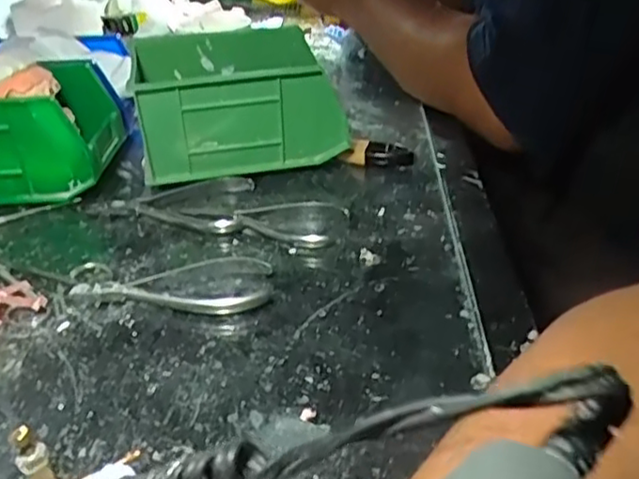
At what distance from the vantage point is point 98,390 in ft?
1.15

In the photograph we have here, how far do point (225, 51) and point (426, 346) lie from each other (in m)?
0.34

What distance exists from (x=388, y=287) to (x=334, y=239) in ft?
0.22

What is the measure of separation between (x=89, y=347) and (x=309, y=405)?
0.14 meters

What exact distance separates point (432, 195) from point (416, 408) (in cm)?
42.5

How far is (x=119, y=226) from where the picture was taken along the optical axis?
511 mm

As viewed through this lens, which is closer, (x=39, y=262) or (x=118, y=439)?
(x=118, y=439)

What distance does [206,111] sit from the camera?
52.3 centimetres

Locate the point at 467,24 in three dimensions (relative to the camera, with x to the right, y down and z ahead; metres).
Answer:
(0.159, -0.231, 0.722)

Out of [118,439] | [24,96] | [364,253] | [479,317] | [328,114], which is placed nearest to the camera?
[118,439]

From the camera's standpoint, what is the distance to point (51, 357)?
37.5cm

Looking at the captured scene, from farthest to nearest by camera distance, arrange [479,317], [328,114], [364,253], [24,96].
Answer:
1. [328,114]
2. [24,96]
3. [364,253]
4. [479,317]

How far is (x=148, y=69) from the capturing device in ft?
1.89

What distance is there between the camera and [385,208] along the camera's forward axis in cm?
51.8

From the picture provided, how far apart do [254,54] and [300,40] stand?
45 millimetres

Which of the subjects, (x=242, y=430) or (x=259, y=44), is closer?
(x=242, y=430)

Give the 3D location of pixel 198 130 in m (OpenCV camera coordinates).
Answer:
(-0.096, -0.087, 0.532)

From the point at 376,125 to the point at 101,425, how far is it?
0.44 m

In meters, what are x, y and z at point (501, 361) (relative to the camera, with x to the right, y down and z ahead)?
(0.099, 0.066, 0.366)

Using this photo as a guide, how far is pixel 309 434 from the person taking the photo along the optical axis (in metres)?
0.32

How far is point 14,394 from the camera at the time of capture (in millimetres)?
348

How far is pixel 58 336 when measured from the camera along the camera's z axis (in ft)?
1.28

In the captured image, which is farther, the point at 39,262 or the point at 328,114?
the point at 328,114
